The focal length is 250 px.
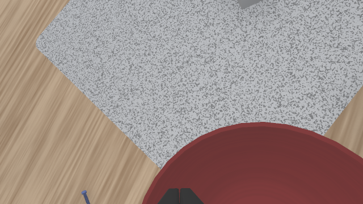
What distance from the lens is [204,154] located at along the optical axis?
185 mm

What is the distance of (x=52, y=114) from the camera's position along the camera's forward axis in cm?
27.9

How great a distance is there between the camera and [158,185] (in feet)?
0.579

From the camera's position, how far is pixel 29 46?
0.322 metres

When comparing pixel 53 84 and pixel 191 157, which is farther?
pixel 53 84

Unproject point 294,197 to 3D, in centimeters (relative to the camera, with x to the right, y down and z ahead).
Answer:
(8.3, 7.1, 18.5)

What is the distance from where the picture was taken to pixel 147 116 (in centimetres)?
24.4

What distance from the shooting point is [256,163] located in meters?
0.190

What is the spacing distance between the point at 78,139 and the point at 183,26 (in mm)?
161

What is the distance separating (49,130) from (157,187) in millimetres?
163

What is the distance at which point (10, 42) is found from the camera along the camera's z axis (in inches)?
13.18

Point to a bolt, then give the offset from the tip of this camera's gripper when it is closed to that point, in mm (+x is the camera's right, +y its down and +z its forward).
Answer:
(85, 197), offset (-89, 34, 88)

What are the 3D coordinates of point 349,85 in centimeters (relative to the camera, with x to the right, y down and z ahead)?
(13.5, -1.3, 20.1)

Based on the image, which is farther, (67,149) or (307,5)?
(67,149)

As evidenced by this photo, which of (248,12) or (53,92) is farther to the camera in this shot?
(53,92)

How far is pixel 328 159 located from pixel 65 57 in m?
0.284

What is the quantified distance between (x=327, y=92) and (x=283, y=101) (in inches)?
1.34

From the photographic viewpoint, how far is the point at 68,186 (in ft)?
0.812
